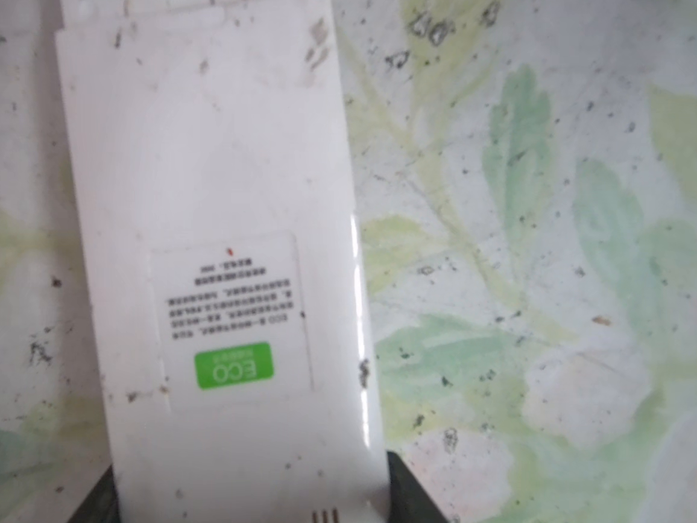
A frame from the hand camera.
(1) what is distance of pixel (236, 514) to the camera
(Unit: mm) Answer in JSON.
Solution: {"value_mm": 78}
(2) what is distance of pixel (110, 498) to the camera
(Unit: mm) Answer in JSON.
Solution: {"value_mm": 74}
(3) what is distance of pixel (104, 178) to the camera
(Unit: mm) Answer in JSON.
Solution: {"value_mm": 68}
(4) what is distance of pixel (286, 465) to the camera
(Unit: mm) Answer in JSON.
Solution: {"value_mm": 80}
(5) what is distance of pixel (324, 179) to the camera
(Unit: mm) Answer in JSON.
Solution: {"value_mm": 79}
(6) what is distance of pixel (5, 427) to the camera
(Unit: mm) Answer in JSON.
Solution: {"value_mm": 85}
